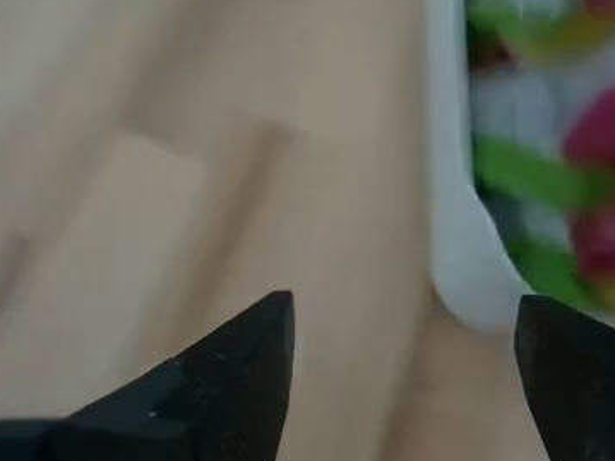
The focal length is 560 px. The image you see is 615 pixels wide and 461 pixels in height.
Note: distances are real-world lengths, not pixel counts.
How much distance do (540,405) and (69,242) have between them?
6.86 inches

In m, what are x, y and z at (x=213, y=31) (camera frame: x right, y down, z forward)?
(-0.039, -0.083, 0.236)

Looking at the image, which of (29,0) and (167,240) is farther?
(29,0)

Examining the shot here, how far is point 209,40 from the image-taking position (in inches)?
9.25

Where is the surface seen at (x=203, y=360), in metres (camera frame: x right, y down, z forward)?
(-0.014, 0.018, 0.077)

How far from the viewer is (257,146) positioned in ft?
0.727

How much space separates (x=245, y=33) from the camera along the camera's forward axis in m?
0.236

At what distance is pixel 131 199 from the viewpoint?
0.705 feet

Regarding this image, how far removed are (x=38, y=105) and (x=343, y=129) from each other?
0.391 ft

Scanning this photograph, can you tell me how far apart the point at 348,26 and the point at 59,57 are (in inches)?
4.67

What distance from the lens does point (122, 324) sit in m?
0.201

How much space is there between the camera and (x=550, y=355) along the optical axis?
0.284ft

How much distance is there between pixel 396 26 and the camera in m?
0.238

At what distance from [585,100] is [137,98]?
0.557 feet

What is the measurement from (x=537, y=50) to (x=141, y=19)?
169mm

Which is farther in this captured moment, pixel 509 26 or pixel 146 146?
pixel 146 146

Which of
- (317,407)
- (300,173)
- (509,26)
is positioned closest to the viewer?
(509,26)

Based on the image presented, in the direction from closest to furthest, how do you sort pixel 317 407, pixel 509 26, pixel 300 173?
pixel 509 26 → pixel 317 407 → pixel 300 173

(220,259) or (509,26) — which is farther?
(220,259)

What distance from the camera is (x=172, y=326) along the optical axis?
0.201m

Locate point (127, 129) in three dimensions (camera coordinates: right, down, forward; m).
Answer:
(-0.069, -0.039, 0.223)

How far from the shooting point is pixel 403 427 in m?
0.191

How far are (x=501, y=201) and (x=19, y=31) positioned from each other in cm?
20.6
